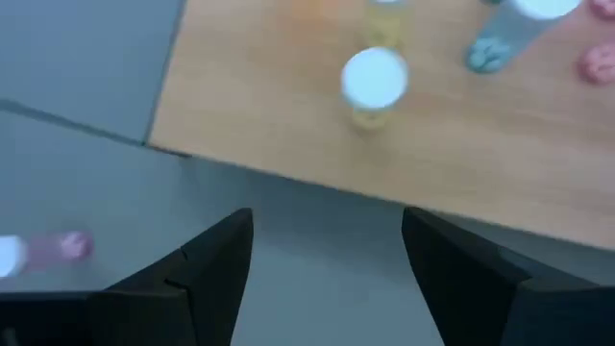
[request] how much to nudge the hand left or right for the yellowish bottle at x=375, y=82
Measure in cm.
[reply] 1.9 centimeters to the right
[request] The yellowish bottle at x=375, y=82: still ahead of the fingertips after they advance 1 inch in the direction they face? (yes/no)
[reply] yes
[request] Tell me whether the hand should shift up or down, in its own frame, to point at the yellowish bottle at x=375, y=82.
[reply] up
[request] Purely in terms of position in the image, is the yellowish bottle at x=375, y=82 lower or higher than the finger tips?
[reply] higher
